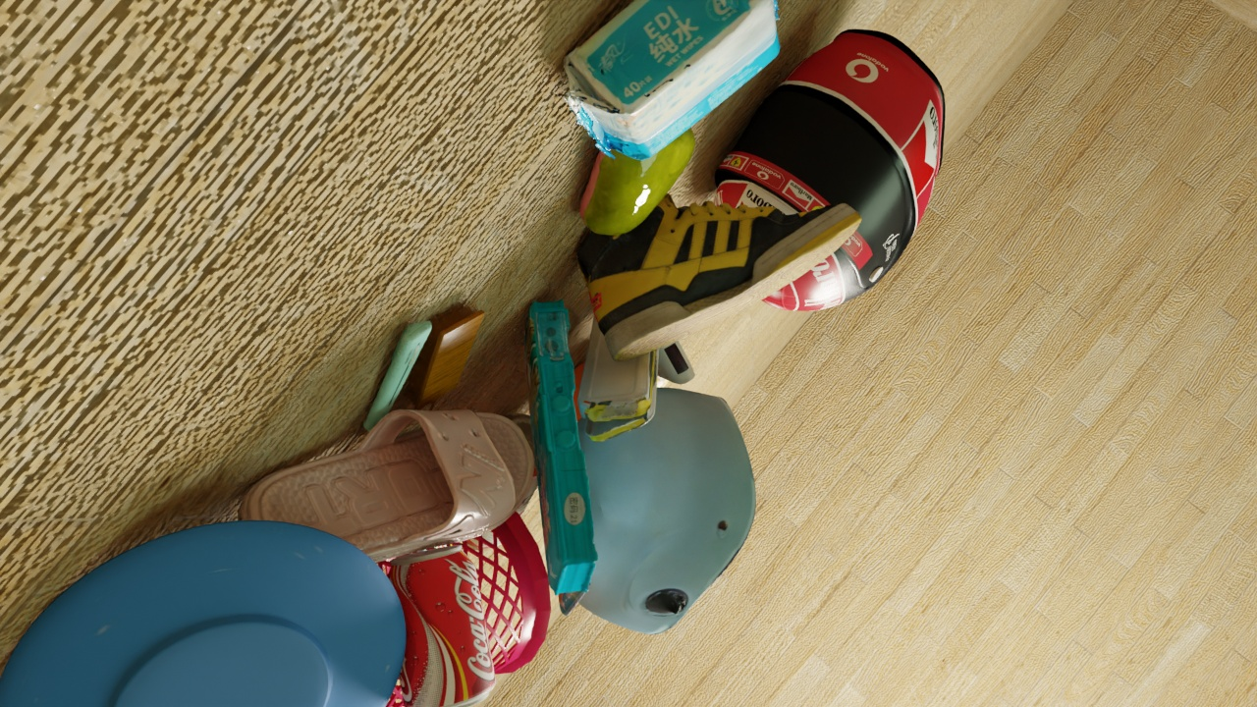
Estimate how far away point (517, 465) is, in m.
0.900
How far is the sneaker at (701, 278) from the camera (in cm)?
76.2
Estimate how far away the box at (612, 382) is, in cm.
81.9
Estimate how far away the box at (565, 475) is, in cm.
77.1
